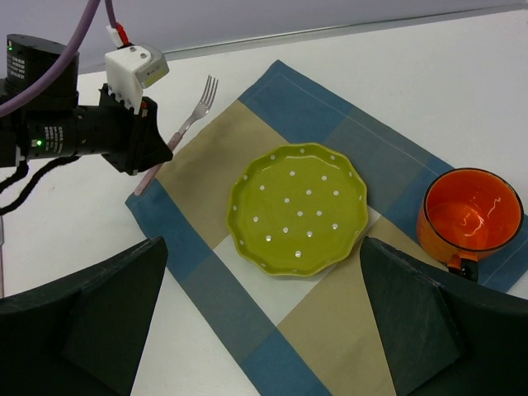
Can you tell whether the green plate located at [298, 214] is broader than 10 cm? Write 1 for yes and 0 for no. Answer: 1
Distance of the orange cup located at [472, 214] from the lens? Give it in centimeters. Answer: Estimated at 38.0 cm.
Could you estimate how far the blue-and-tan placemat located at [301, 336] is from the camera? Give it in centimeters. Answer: Maybe 39.0 cm.
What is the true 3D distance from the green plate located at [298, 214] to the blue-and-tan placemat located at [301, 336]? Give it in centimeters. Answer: That's roughly 15.6 cm.
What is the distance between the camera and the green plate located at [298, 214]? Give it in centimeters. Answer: That's 44.9 cm.
